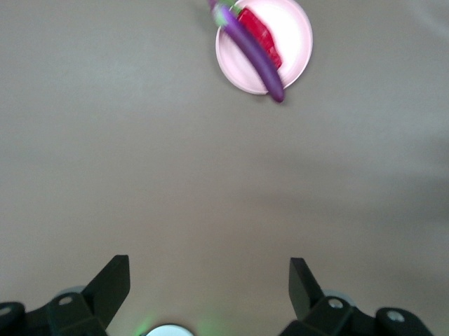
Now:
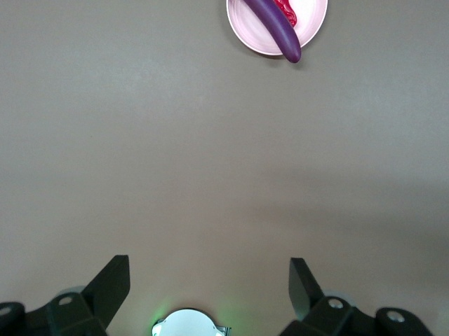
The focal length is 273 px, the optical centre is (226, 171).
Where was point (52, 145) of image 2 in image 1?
[42, 166]
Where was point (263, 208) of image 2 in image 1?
[245, 233]
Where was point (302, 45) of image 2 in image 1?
[285, 87]
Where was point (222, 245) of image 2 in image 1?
[205, 265]
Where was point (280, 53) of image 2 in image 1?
[266, 91]
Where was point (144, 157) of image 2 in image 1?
[132, 182]
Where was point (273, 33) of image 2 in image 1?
[259, 74]
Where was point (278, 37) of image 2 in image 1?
[264, 77]
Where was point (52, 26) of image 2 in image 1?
[46, 53]
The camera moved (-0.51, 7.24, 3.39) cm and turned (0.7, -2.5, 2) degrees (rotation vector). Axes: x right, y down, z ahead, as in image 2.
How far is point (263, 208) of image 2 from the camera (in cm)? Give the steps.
Match in image 1: (245, 233)
Lens distortion: small
With the camera's turn undone = (245, 233) rotated by (-0.7, 2.5, -2) degrees = (259, 236)
Disparity in y = 236 - 208 = 28 px
Pixels from centre = 236 - 171 = 65 px
Depth = (focal length * move down - pixels from centre * move ahead) / disparity = (273 * 7.24 - 65 * 3.39) / 28 = (1976.52 - 220.35) / 28 = 1756.17 / 28 = 62.7 cm
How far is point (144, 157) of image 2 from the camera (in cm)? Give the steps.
Match in image 1: (132, 182)
Lens distortion: small
With the camera's turn undone = (132, 182) rotated by (-0.7, 2.5, -2) degrees = (146, 188)
Disparity in y = 188 - 157 = 31 px
Pixels from centre = 188 - 171 = 17 px
Depth = (focal length * move down - pixels from centre * move ahead) / disparity = (273 * 7.24 - 17 * 3.39) / 31 = (1976.52 - 57.63) / 31 = 1918.89 / 31 = 61.9 cm
